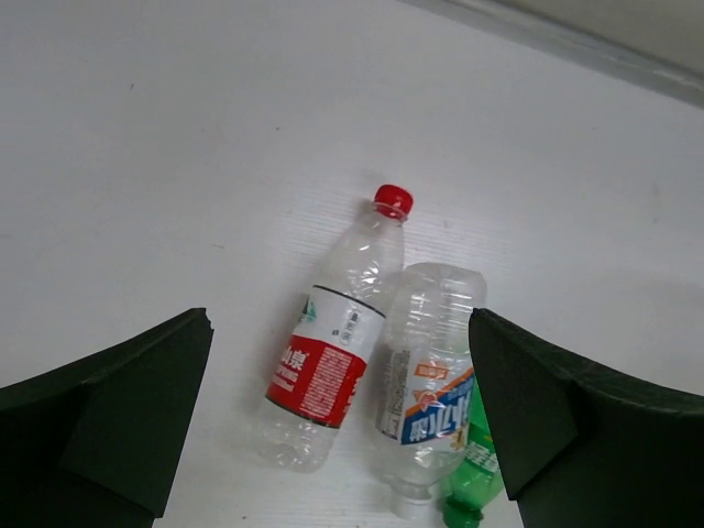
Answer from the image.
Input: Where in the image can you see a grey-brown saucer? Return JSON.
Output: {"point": null}
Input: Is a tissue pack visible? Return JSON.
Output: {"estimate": false}
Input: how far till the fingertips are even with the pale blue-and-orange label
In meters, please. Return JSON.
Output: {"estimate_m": 0.066}
